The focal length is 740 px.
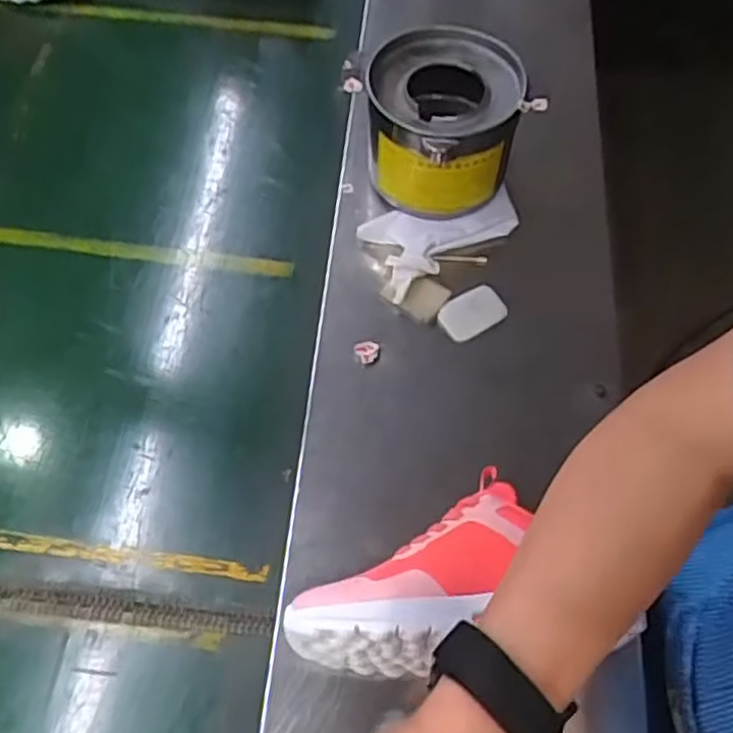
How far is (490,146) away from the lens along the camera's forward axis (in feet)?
2.12

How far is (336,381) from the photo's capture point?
25.22 inches

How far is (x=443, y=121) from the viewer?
646 mm

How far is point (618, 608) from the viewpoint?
0.33 metres

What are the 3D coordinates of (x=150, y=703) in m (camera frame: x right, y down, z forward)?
(-0.158, 0.246, 0.537)

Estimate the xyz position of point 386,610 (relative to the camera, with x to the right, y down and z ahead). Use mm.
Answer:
(12, 151, 458)

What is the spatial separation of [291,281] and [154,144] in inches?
9.92

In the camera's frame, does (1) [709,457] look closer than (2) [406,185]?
Yes

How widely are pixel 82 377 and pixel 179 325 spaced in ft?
0.32

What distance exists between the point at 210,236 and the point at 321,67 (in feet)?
0.85

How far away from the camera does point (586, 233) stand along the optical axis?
2.607 ft

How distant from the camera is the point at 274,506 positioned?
615 mm

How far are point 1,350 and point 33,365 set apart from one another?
4.0 cm

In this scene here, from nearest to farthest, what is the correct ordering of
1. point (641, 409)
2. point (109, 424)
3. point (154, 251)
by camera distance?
point (641, 409)
point (109, 424)
point (154, 251)

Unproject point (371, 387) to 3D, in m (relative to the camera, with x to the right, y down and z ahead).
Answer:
(0.004, 0.018, 0.646)

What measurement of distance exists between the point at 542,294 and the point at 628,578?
1.248 ft

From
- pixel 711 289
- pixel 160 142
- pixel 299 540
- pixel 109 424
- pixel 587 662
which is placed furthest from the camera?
pixel 711 289

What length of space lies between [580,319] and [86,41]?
69.9 centimetres

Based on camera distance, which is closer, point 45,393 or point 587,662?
point 587,662

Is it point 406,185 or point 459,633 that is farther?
point 406,185

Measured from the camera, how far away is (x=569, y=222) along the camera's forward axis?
77.7 centimetres

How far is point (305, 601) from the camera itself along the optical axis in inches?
18.54

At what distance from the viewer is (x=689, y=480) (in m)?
0.34
